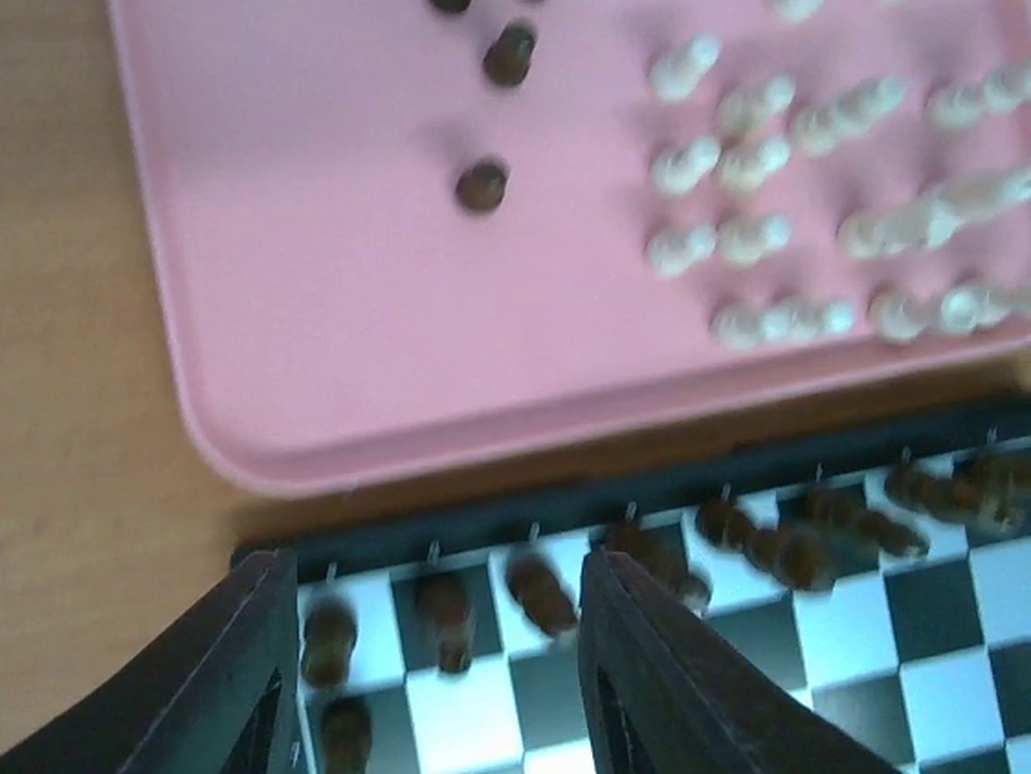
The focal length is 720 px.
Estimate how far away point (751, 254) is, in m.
0.23
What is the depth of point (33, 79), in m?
0.23
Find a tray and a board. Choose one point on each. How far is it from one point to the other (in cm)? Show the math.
Tray: pixel (316, 298), depth ~ 23.3 cm
Board: pixel (885, 646), depth ~ 23.0 cm
Gap in the image plane ~ 21.6 cm
Depth gap = 23.3 - 23.0 = 0.3 cm
Total distance = sqrt(gap in the image plane**2 + depth gap**2) = sqrt(21.6**2 + 0.3**2) = 21.6 cm
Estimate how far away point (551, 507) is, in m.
0.22
